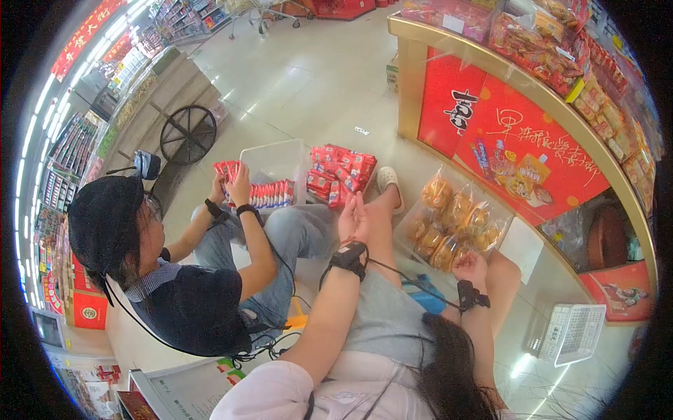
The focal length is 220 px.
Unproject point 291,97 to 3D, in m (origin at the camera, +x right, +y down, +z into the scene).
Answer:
(-0.383, -0.843, 1.425)

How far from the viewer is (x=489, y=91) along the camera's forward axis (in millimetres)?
507

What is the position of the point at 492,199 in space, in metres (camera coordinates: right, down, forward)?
(0.822, -0.061, 0.977)

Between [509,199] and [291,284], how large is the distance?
3.549 feet

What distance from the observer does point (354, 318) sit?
394 mm

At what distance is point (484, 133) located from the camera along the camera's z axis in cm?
68.7

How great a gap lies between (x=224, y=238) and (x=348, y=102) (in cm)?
110.5

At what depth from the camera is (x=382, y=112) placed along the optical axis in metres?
1.227

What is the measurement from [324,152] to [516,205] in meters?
1.043

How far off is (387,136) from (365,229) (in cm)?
86.3

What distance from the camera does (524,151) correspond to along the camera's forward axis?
57.9 centimetres

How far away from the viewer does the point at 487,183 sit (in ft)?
3.038

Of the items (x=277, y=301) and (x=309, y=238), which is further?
(x=309, y=238)

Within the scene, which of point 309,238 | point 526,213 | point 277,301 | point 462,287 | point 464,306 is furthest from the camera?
point 526,213

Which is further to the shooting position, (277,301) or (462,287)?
(277,301)

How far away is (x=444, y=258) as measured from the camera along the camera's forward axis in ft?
2.054

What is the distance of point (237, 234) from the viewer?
2.806 feet

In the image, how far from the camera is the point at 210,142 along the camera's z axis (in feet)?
4.743

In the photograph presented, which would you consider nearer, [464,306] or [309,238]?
[464,306]

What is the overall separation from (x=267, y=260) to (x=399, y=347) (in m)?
0.408

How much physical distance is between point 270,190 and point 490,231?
84.2cm

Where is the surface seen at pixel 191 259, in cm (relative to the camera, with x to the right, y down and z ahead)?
(-56.3, 18.5, 64.1)

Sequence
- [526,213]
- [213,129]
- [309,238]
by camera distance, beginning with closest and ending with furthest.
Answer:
[309,238], [526,213], [213,129]
